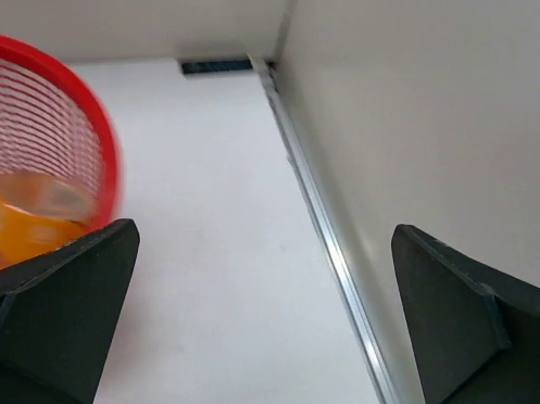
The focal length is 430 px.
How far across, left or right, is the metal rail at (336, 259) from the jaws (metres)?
0.073 metres right
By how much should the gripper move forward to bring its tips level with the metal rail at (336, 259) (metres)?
approximately 0.187 metres
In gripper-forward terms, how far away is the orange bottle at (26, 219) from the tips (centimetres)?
approximately 7.2 centimetres
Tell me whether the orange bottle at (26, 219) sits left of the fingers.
yes
